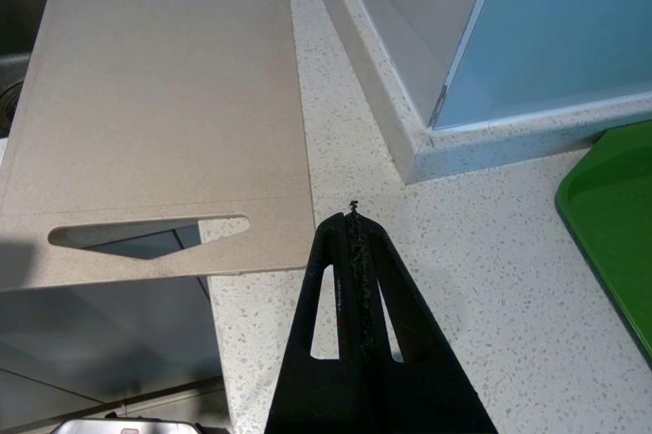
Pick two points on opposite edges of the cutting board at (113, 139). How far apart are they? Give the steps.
Physical size ≈ 25.3 cm
Edges: (6, 147), (304, 125)
Apparent size = √((304 - 6)² + (147 - 125)²) = 299 px
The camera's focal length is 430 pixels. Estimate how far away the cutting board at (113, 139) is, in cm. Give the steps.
Depth = focal length × physical size / apparent size = 430 × 25.3 / 299 = 36.4 cm
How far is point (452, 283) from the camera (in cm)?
32.5
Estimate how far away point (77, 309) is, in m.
0.462
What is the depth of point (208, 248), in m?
0.323
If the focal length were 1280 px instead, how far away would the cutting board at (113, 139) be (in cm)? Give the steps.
Depth = focal length × physical size / apparent size = 1280 × 25.3 / 299 = 108.3 cm
